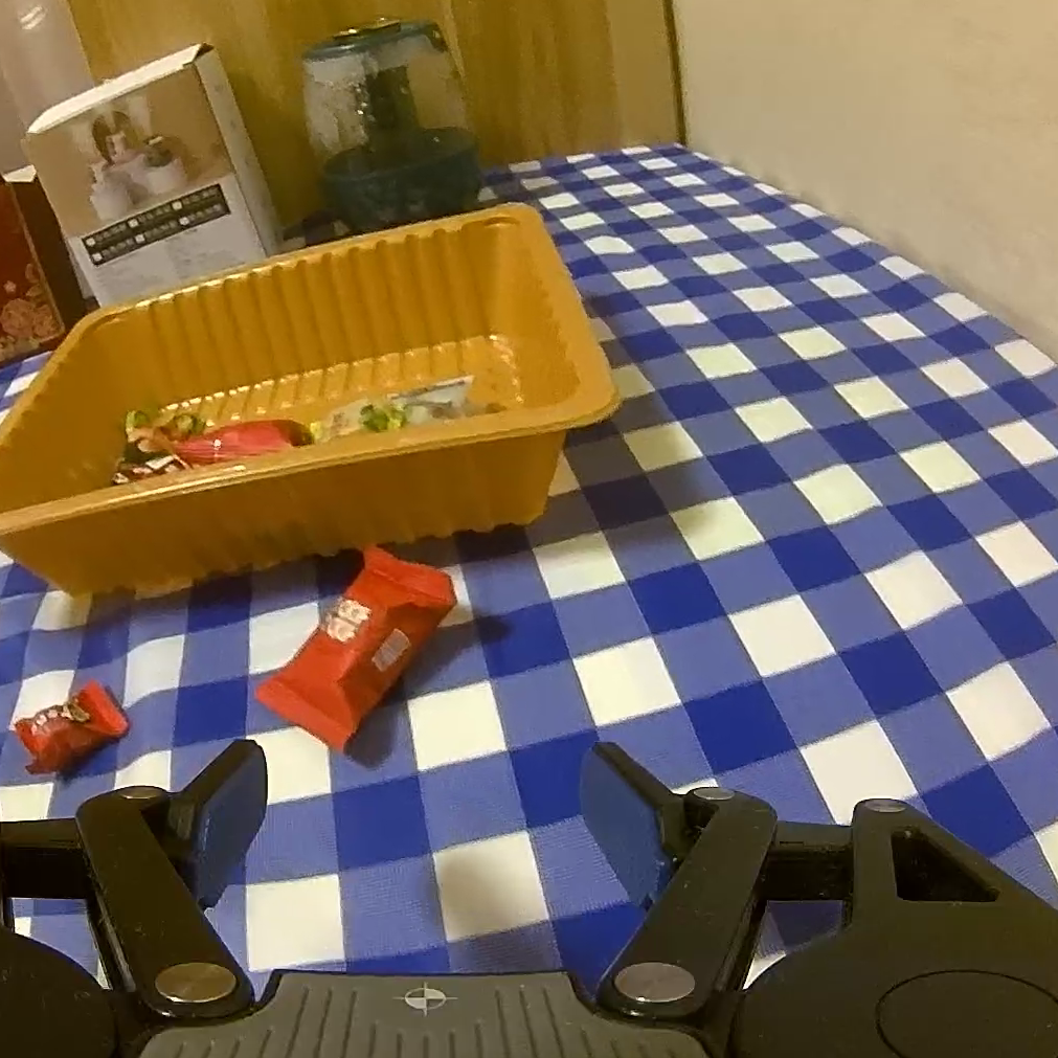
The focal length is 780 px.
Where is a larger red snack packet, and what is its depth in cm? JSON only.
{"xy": [370, 636], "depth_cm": 24.2}
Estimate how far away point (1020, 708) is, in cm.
19.2
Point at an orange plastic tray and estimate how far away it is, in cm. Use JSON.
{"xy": [307, 334], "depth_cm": 42.3}
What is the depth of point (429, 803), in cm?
22.4
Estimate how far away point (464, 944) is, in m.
0.189
